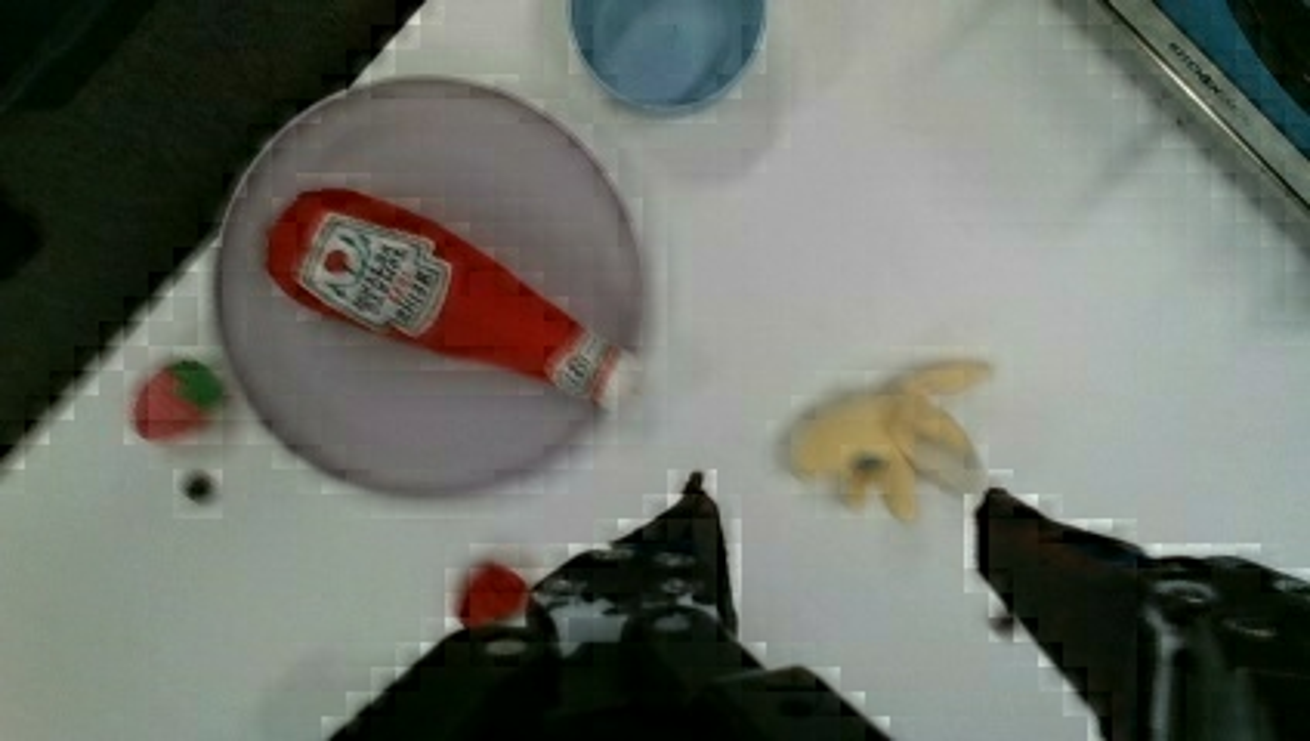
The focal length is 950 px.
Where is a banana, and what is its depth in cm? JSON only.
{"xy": [885, 443], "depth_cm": 59.1}
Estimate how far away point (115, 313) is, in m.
1.259
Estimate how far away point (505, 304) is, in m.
0.542
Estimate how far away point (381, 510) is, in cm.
59.2
